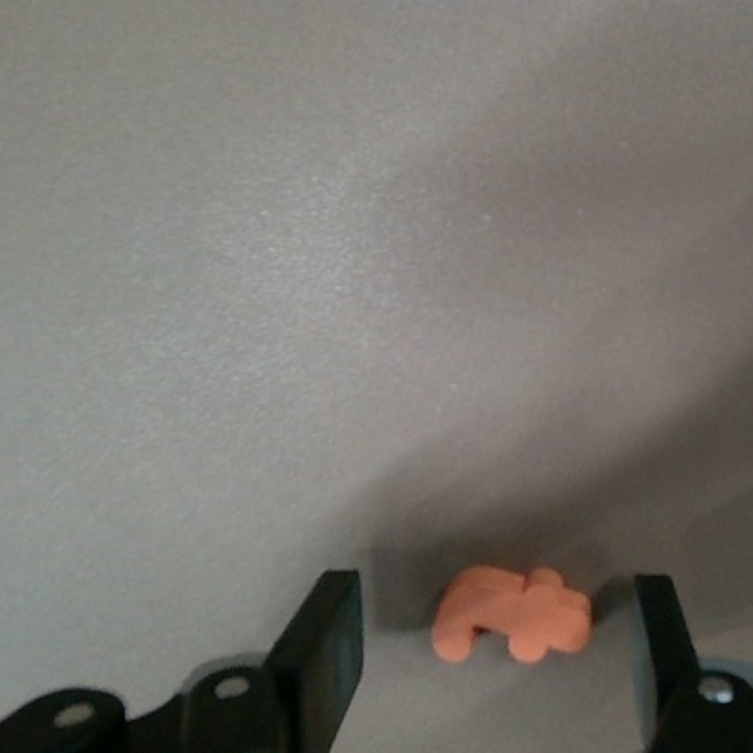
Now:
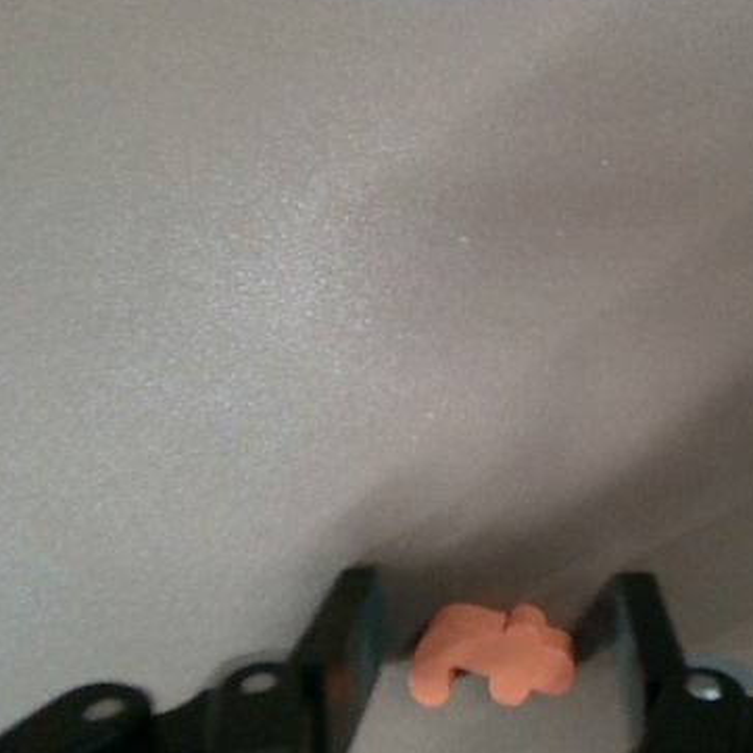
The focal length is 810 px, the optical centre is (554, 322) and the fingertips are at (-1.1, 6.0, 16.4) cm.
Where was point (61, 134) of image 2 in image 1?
[100, 113]
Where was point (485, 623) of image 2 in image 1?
[505, 584]
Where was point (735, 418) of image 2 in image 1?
[747, 392]
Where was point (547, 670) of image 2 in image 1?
[564, 630]
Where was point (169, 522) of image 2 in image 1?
[204, 486]
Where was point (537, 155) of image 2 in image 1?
[558, 136]
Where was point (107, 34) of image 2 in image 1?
[144, 16]
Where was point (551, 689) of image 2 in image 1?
[568, 647]
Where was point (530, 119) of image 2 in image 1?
[552, 101]
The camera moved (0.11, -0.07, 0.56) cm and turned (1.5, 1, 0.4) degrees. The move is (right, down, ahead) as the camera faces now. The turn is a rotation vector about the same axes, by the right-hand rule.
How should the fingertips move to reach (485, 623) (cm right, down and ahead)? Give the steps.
Match in image 1: (505, 584)
Lens distortion: small
Corrected for the turn = (505, 584) rotated by (-1.5, -1, -0.4) degrees = (492, 608)
Shift in y = 608 - 623 = -15 px
Pixels from centre = 608 - 322 = 286 px
Depth = (focal length × move down - pixels from centre × move ahead) / shift = (810 × (-0.07) - 286 × 0.56) / (-15) = (-56.7 - 160.16) / (-15) = -216.86 / (-15) = 14.5 cm
Right of the camera = (x - centre x) × depth / focal length = (485 - 554) × 14.5 / 810 = -1.2 cm
Down from the camera = (y - centre y) × depth / focal length = (623 - 322) × 14.5 / 810 = 5.4 cm
Offset = (right, down, depth) - fingertips = (-1.2, 5.4, 14.5) - (-1.1, 6.0, 16.4) = (-0.1, -0.6, -1.9) cm
Between the fingers? yes
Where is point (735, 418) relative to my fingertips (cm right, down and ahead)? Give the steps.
Match in image 1: (747, 392)
Lens distortion: small
Corrected for the turn = (747, 392) rotated by (-1.5, -1, -0.4) degrees = (733, 412)
Shift in y = 412 - 418 = -6 px, too small to triangulate
Depth by eye ≈ 14.9 cm
Right of the camera = (x - centre x) × depth / focal length = (735 - 554) × 14.9 / 810 = 3.3 cm
Down from the camera = (y - centre y) × depth / focal length = (418 - 322) × 14.9 / 810 = 1.8 cm
Offset = (right, down, depth) - fingertips = (3.3, 1.8, 14.9) - (-1.1, 6.0, 16.4) = (4.4, -4.2, -1.5) cm
Between the fingers? no
